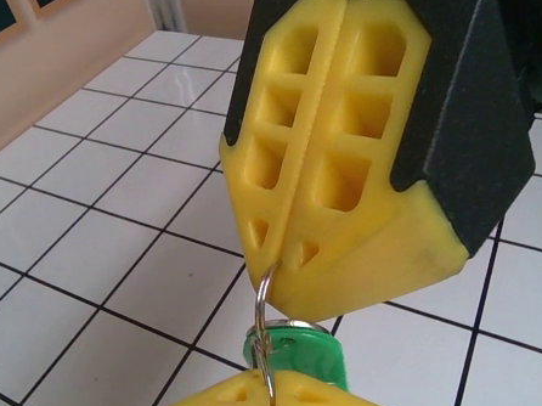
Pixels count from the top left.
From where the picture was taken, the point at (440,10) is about 8.0 centimetres away.
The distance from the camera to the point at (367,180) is 8.5 centimetres.
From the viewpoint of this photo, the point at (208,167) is 55.1 centimetres away.
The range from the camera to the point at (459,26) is 7.7 centimetres.
